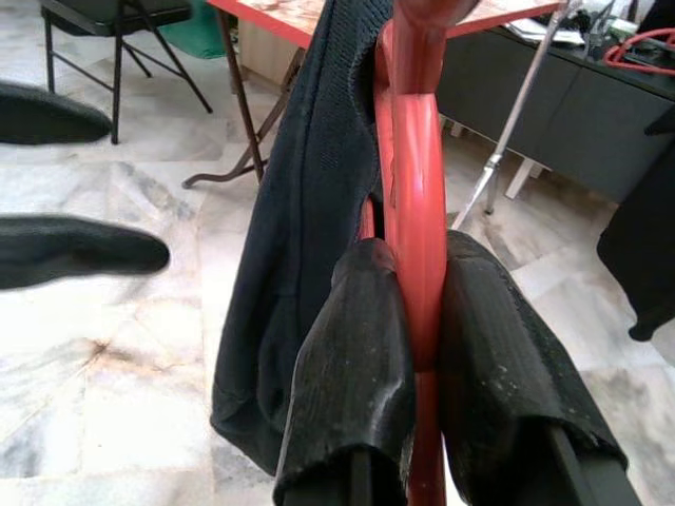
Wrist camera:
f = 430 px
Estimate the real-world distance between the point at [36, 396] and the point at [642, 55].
Approx. 176.4 cm
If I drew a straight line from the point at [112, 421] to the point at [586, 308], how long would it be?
Approx. 124.9 cm
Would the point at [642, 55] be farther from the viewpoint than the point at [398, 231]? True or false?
True
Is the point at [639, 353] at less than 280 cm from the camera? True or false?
True
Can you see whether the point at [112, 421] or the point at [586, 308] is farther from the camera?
The point at [586, 308]
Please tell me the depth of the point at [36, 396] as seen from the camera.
Approx. 82.3 cm
